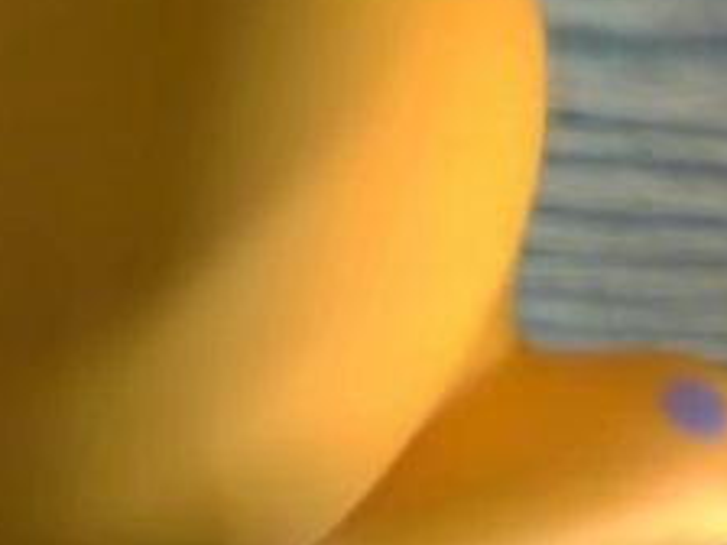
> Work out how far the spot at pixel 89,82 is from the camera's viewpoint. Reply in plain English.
Along the camera's viewing axis, the spot at pixel 89,82 is 7 cm out.
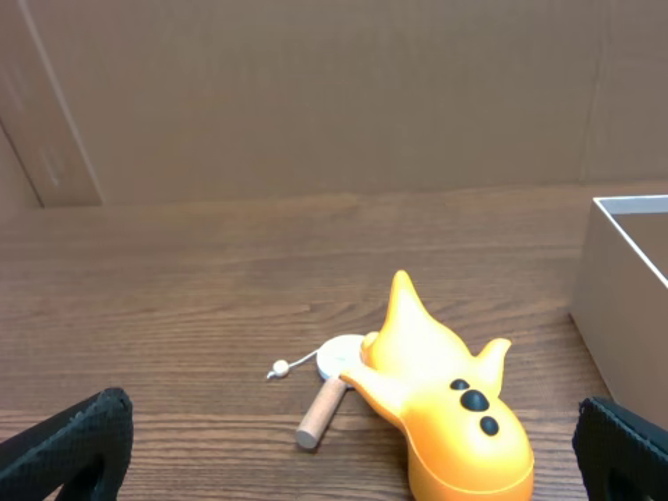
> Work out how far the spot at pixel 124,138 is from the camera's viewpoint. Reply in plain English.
Along the camera's viewing axis, the spot at pixel 124,138 is 62 cm out.
